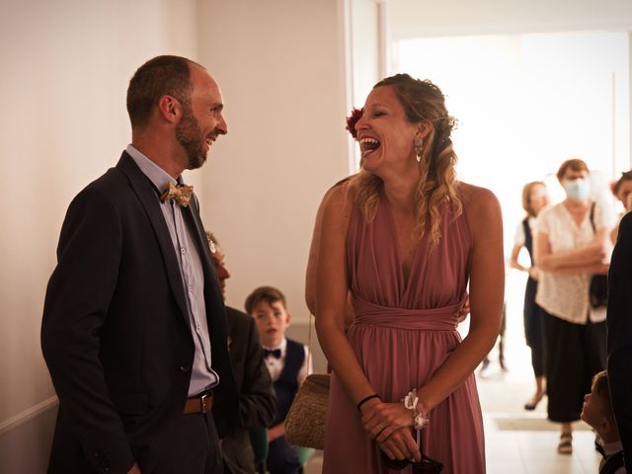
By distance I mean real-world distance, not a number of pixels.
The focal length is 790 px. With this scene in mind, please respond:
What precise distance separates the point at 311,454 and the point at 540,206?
144 inches

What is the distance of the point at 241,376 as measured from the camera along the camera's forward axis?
3.20 metres

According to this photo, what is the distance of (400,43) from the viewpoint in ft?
31.9

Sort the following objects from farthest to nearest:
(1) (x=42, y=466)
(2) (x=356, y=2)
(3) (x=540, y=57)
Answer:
(3) (x=540, y=57)
(2) (x=356, y=2)
(1) (x=42, y=466)

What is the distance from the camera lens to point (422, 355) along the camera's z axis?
2.14m

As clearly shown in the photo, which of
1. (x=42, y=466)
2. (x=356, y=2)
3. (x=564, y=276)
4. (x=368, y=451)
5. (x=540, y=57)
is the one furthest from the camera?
(x=540, y=57)

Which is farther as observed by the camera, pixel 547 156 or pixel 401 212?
pixel 547 156

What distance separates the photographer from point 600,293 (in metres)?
5.16

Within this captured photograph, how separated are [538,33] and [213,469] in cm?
602

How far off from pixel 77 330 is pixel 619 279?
1194 mm

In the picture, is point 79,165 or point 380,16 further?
point 380,16

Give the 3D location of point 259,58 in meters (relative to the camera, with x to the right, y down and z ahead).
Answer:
(-0.34, -1.07, 4.73)

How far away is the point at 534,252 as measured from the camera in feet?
19.3

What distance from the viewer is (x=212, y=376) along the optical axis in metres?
2.16

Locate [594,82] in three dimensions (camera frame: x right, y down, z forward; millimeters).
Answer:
(3272, -1813, 9266)

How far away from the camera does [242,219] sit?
15.8 feet

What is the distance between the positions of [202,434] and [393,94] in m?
1.07

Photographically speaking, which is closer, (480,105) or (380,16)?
(380,16)

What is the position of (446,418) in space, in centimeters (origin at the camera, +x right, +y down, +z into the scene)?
(36, 49, 215)

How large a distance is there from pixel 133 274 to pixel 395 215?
76 centimetres

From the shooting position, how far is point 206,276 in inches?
85.9

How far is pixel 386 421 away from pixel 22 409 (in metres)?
1.24

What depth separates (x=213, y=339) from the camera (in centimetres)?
220
